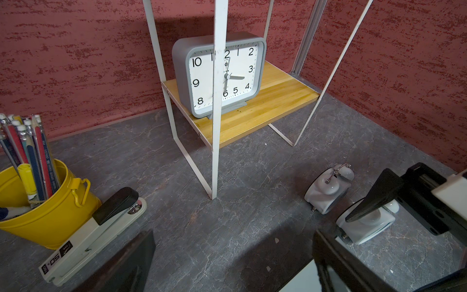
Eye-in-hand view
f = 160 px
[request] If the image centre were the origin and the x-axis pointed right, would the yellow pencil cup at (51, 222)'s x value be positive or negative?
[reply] negative
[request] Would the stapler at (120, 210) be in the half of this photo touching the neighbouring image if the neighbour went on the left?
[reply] yes
